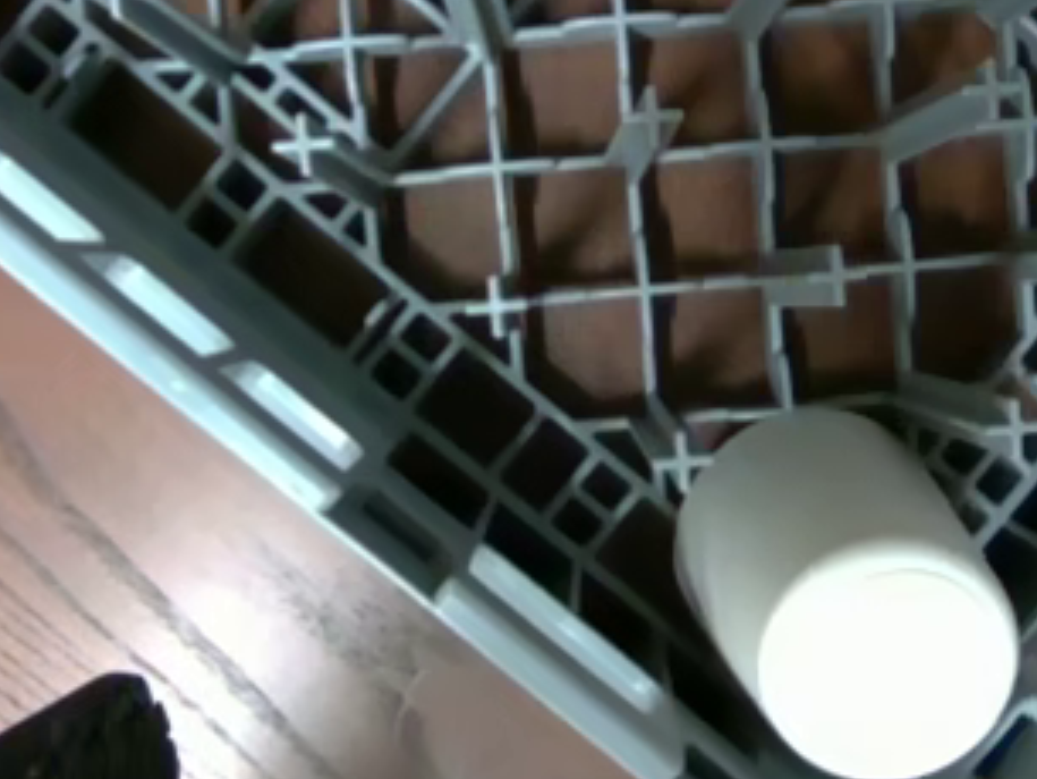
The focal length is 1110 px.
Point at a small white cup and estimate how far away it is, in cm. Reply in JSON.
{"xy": [851, 634], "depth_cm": 23.3}
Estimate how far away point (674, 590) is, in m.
0.326
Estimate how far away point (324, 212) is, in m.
0.316
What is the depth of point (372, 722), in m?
0.338
